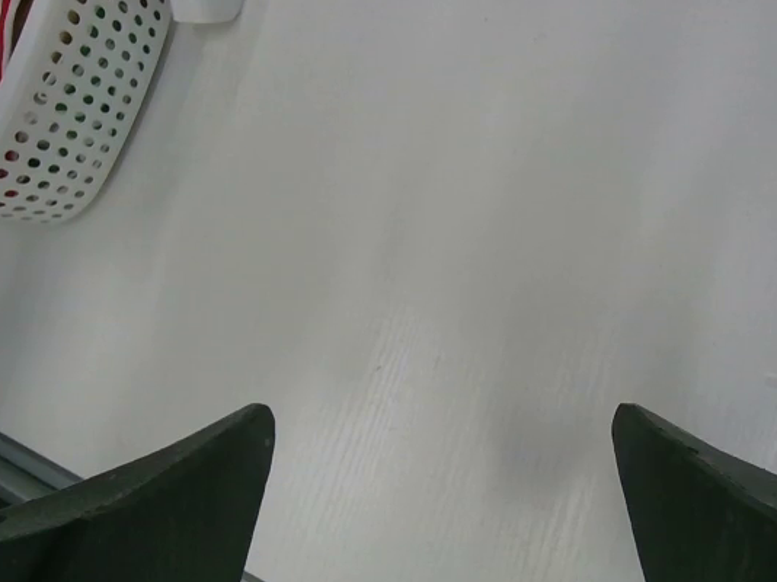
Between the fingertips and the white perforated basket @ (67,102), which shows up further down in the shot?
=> The fingertips are further down in the shot.
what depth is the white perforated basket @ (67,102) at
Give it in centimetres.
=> Roughly 31.2 centimeters from the viewpoint.
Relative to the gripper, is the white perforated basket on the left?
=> yep
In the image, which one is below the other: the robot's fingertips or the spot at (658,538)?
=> The spot at (658,538) appears below the robot's fingertips in the image.
